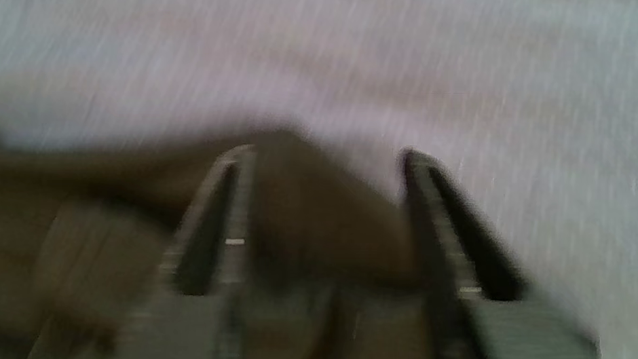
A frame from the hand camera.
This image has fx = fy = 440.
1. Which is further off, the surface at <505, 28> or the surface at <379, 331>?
surface at <505, 28>
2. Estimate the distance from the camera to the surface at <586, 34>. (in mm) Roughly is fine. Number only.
159
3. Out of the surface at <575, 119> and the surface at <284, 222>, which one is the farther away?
surface at <575, 119>
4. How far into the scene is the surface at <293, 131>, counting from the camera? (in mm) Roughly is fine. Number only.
164
